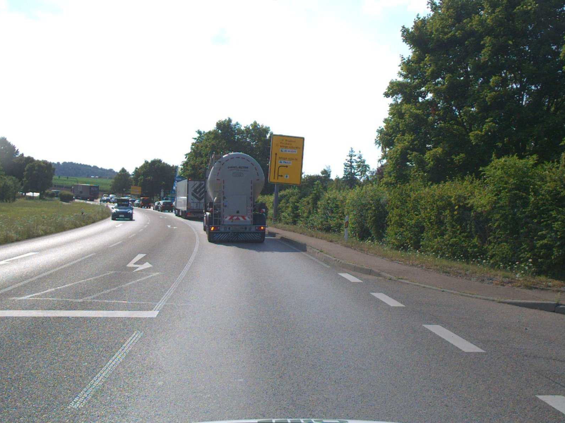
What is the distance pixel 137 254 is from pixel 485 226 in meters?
10.4

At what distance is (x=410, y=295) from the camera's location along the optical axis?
10579 mm

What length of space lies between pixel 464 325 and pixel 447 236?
788 cm

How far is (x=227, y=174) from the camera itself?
80.5ft

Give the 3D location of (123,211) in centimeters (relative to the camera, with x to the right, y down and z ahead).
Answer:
(-1436, 2, 5133)

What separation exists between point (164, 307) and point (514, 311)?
18.4ft

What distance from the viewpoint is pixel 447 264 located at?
14.0 metres

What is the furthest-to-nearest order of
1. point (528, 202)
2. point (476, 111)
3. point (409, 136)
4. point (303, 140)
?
point (303, 140)
point (409, 136)
point (476, 111)
point (528, 202)

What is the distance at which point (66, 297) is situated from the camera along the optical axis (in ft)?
31.5

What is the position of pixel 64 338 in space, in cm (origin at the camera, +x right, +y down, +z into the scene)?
(-253, 141, 658)

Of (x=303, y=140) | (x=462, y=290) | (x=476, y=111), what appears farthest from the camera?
(x=303, y=140)

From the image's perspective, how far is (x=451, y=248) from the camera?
15.4m

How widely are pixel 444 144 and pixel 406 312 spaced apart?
12.9m

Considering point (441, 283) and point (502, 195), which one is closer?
point (441, 283)

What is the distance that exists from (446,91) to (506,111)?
9.27 ft

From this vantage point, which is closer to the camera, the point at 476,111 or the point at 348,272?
the point at 348,272

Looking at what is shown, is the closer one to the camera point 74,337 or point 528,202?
point 74,337

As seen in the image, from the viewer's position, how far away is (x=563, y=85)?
18.4m

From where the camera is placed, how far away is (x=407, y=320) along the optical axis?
820 cm

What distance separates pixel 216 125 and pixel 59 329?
72200 mm

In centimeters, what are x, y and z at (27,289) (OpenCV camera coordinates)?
(-470, 137, 1045)

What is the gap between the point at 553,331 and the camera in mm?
7906

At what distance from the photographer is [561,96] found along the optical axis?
19.7m
